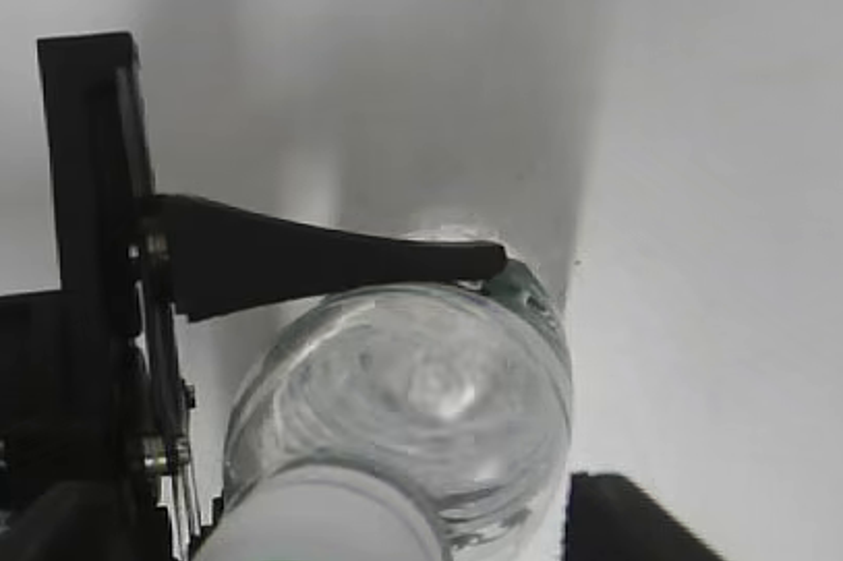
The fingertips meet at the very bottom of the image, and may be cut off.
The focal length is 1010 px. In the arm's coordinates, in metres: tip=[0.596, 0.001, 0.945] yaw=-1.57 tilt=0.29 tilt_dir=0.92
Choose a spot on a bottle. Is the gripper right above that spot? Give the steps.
Bottle: pixel (398, 435)
Where the gripper would land: (336, 554)
Gap right in the image ≈ -0.001 m
Gap up in the image ≈ -0.003 m
Image right, in the arm's axes = (cos(yaw), sin(yaw)) = (cos(-1.57), sin(-1.57)) = (0.001, -1.000)
Image up, in the arm's axes = (-sin(yaw), cos(yaw)) = (1.000, 0.001)
Move = gap right × image right + gap up × image up = -0.001 × (0.001, -1.000) + (-0.003) × (1.000, 0.001) = (-0.003, 0.001) m
New position = tip + move = (0.596, 0.001) + (-0.003, 0.001) = (0.593, 0.002) m
Length of the move = √((-0.003)² + 0.001²) = 0.003 m
Lined up (within 0.02 m)? 0.003 < 0.02, so yes
